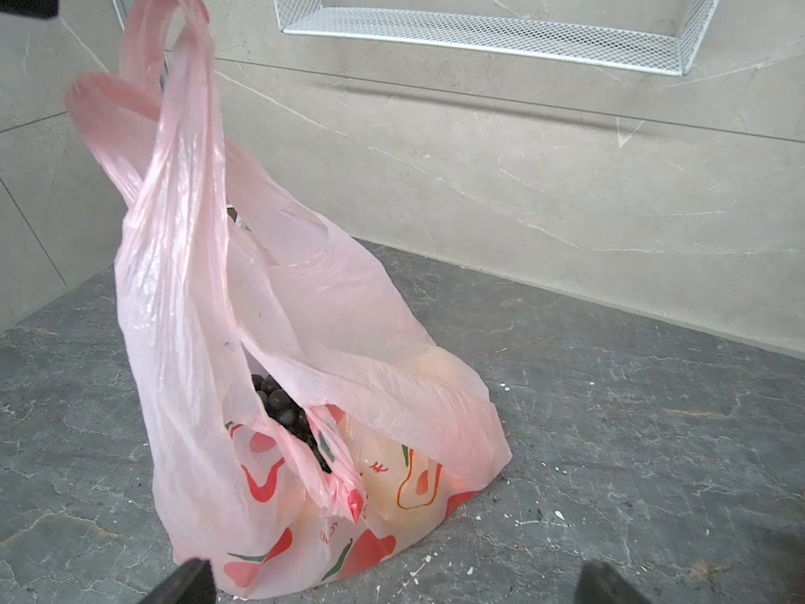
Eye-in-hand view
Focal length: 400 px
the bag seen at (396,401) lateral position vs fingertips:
0.2cm to the right.
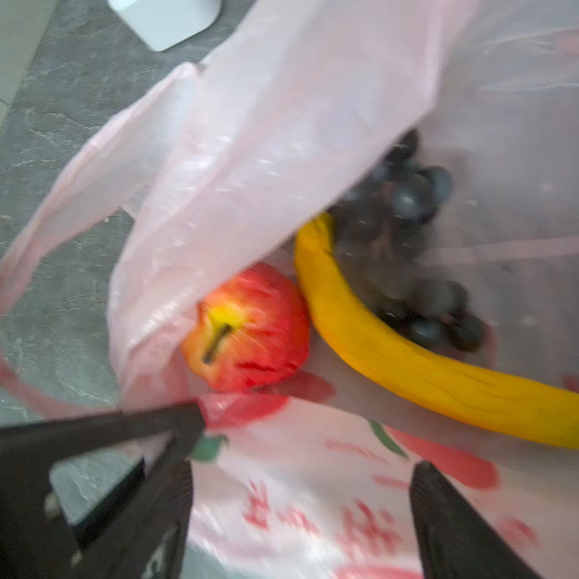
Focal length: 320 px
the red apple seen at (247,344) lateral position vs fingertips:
2.4cm to the left.
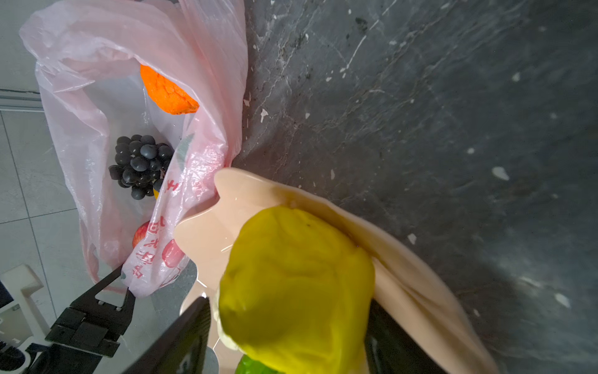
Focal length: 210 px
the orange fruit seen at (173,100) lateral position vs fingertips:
9.4cm to the left.
